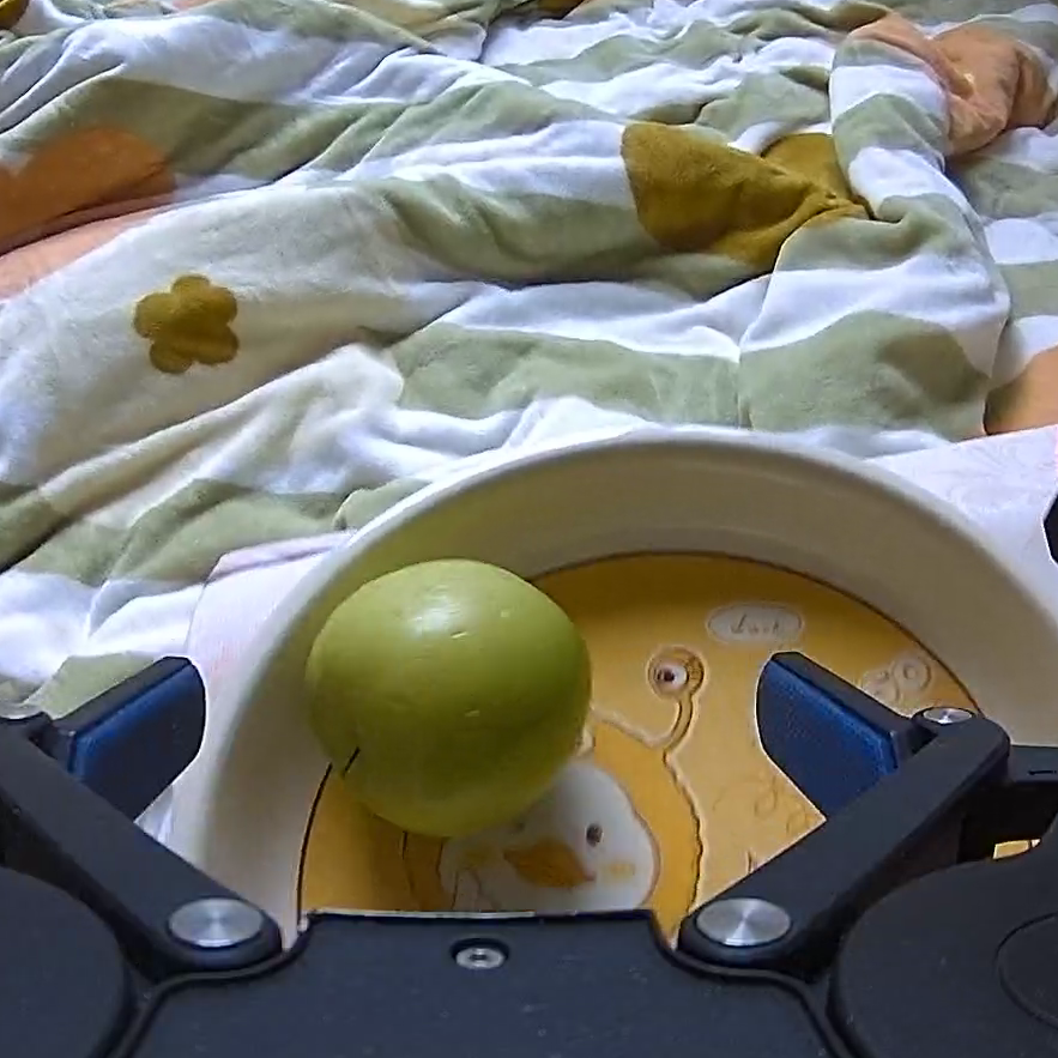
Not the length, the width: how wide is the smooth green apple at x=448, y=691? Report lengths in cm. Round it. 5 centimeters.
